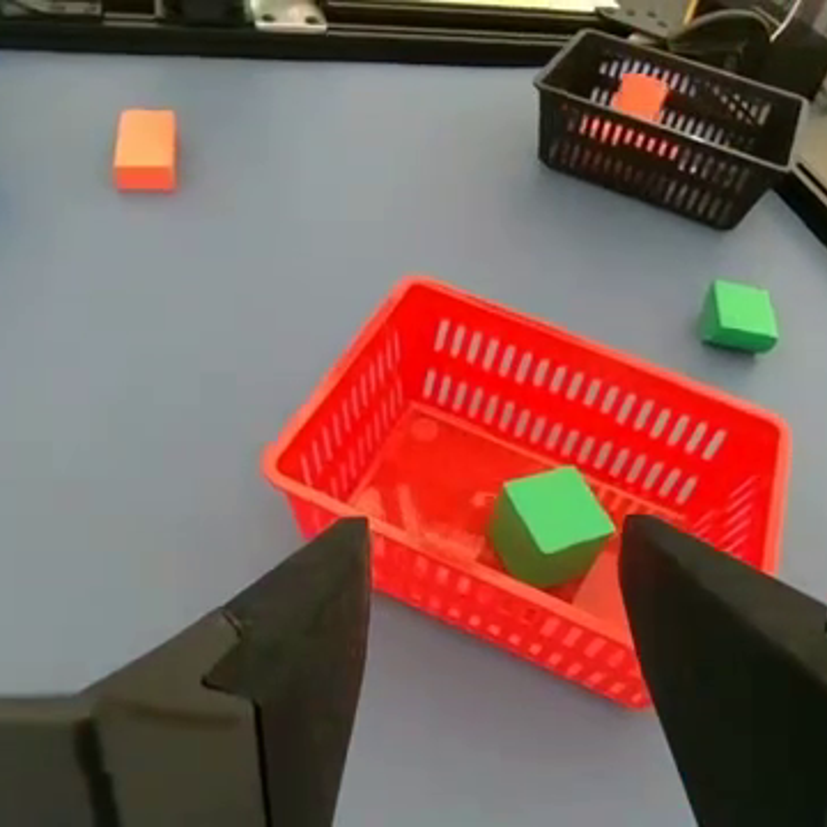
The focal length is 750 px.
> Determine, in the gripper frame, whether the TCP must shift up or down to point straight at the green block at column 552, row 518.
Down.
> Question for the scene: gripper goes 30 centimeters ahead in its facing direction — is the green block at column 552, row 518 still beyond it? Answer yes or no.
No.
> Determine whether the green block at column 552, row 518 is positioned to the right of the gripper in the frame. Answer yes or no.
Yes.
